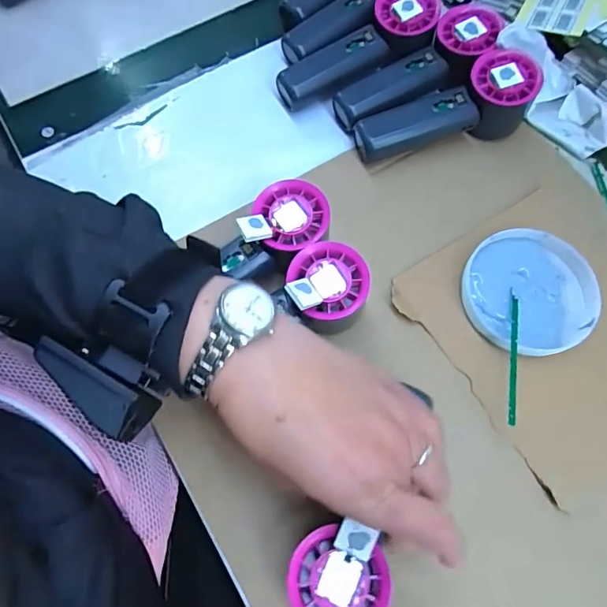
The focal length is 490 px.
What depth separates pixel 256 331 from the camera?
0.23 meters

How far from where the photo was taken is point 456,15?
0.43 m

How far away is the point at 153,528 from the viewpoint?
371 mm

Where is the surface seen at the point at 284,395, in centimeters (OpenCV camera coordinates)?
(-0.9, 4.4, 23.0)

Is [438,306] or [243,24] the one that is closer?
[438,306]

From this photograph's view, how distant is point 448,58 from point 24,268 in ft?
1.26

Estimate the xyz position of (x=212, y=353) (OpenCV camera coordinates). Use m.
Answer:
(-0.042, 0.023, 0.223)

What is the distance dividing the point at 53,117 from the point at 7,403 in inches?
10.40

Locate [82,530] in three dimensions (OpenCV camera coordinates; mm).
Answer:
(-129, 132, 282)

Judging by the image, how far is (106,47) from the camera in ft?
1.56

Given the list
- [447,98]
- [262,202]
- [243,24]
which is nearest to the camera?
[262,202]

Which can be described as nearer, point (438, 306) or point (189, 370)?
point (189, 370)

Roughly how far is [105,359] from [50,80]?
351 millimetres

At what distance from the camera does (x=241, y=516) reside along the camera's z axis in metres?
0.35

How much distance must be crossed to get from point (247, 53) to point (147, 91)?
10.4 centimetres

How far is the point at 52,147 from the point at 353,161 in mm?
269

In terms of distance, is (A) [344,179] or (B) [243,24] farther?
(B) [243,24]

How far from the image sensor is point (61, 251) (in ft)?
0.77

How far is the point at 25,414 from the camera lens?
0.35 m

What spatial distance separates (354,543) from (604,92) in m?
0.47

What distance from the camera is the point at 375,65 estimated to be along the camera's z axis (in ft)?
1.43

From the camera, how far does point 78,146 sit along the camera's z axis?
43.5 centimetres

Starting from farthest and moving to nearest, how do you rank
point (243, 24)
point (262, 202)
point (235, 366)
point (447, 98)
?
point (243, 24) → point (447, 98) → point (262, 202) → point (235, 366)
